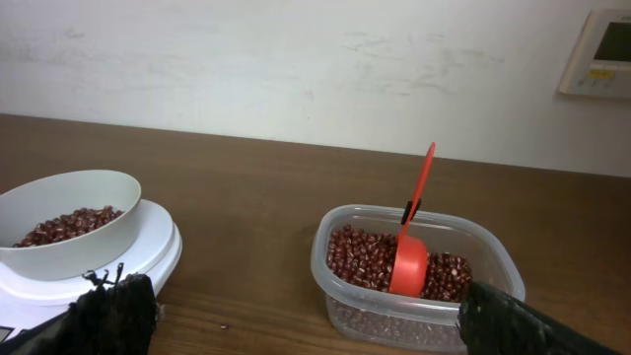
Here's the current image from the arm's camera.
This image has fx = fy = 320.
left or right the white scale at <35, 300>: left
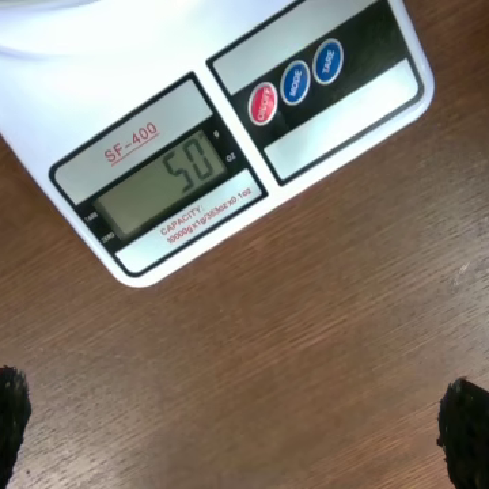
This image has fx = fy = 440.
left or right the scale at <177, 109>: left
